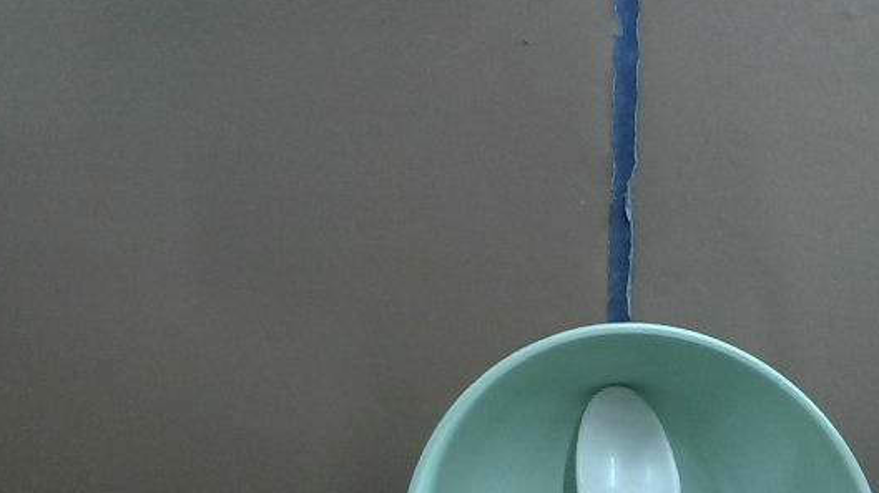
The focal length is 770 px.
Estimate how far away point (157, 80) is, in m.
0.31
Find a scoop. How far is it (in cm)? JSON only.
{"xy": [623, 458], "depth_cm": 25.6}
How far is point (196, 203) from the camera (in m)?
0.31
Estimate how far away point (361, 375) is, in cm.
29.1
